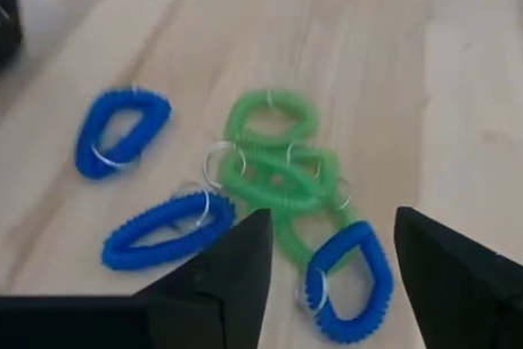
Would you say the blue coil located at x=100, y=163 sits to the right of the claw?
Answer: Nope.
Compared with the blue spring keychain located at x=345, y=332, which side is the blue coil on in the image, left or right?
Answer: Left.
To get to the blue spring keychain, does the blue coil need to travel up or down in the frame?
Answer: Down.
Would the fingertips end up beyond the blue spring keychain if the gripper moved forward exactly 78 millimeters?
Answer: Yep.
